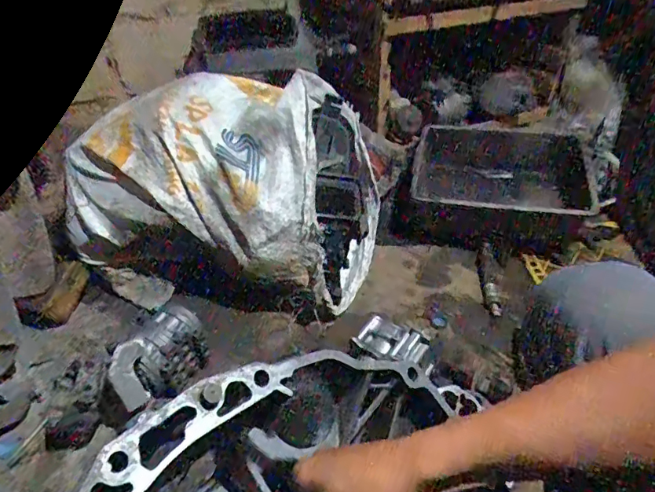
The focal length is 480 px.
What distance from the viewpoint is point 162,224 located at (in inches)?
34.96

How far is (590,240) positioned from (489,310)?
0.803 feet

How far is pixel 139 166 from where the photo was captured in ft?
2.87

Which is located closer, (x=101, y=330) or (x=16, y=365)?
(x=16, y=365)

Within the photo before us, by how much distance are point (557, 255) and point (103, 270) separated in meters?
0.95

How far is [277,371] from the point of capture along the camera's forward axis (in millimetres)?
384

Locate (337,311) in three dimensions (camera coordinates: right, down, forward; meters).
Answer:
(0.020, 0.131, 0.963)

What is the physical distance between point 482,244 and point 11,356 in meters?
0.93

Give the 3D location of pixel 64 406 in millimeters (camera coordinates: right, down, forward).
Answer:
(-454, 277, 833)

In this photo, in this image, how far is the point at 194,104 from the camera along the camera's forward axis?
0.88 m

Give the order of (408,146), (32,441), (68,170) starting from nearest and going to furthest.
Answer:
(32,441) < (68,170) < (408,146)

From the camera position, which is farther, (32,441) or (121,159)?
(121,159)

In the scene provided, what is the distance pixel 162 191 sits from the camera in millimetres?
857

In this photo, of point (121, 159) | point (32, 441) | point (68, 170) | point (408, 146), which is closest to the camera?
point (32, 441)

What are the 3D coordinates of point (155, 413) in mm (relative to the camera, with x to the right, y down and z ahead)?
(-117, 114, 328)

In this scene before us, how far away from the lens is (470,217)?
1020 mm

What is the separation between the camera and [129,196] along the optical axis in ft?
2.92

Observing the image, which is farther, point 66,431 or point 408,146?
point 408,146

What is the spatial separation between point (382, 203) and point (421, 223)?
3.83 inches

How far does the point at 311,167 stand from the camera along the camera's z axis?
2.761 feet

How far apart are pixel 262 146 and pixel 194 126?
12.9 centimetres

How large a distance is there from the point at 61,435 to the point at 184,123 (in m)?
0.57

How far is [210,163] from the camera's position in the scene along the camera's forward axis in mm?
865
